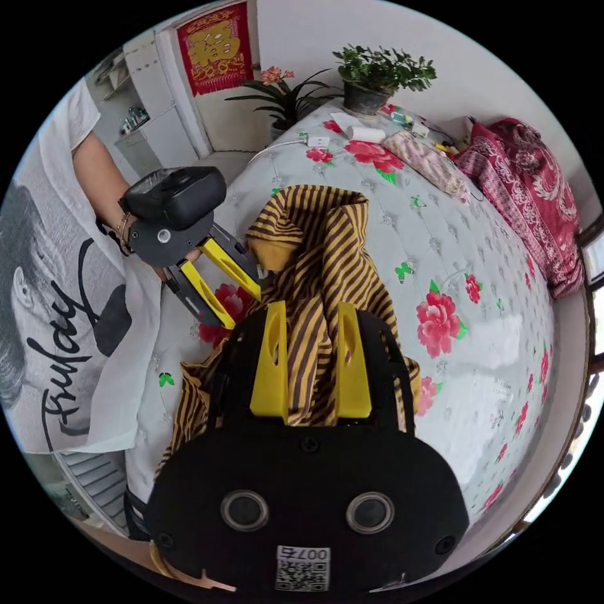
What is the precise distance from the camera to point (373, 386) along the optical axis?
65 millimetres

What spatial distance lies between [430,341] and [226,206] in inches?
18.03

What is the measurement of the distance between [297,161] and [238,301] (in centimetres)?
34.8

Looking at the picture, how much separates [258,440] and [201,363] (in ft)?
0.78

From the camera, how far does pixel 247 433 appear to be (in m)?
0.05

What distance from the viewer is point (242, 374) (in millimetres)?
72

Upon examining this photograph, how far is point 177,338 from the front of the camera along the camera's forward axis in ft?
0.79

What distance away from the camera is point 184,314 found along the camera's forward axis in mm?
249

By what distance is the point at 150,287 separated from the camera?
0.23 meters

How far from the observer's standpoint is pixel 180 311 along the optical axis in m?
0.25

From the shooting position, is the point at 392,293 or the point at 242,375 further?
the point at 392,293

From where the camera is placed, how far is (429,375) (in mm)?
254

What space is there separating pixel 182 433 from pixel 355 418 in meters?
0.31

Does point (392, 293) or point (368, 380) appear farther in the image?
point (392, 293)

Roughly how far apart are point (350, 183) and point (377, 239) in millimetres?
151

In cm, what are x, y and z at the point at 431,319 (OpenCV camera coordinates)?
(23.8, 2.2, 27.4)

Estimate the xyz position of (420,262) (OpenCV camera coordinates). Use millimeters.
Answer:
(231, -90, 295)

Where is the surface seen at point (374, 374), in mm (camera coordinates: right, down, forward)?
(31, 29, 70)

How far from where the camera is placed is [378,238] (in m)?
0.30

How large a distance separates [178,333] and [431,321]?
1.433ft

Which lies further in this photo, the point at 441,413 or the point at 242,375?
the point at 441,413
